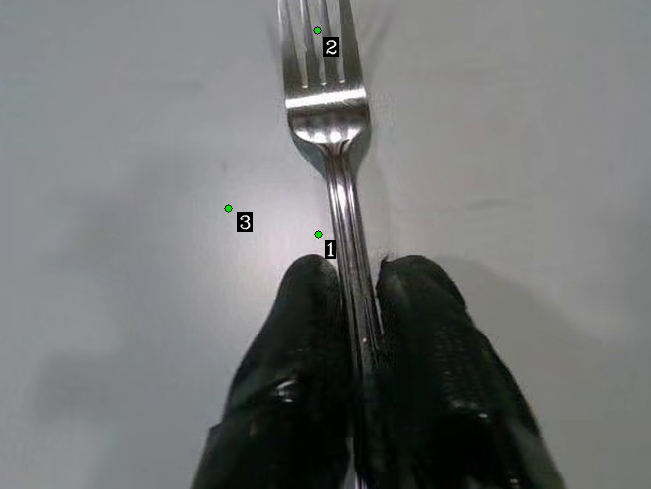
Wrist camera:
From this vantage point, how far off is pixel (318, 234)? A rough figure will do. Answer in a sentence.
Pixel (318, 234) sits 0.11 m from the camera.
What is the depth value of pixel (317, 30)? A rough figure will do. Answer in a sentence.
The estimated depth of pixel (317, 30) from the camera is 0.12 m.
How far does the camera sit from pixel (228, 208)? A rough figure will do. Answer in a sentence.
The camera is separated from pixel (228, 208) by 0.12 m.
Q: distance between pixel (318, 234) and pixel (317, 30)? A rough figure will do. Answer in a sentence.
From pixel (318, 234) to pixel (317, 30) it is 0.06 m.
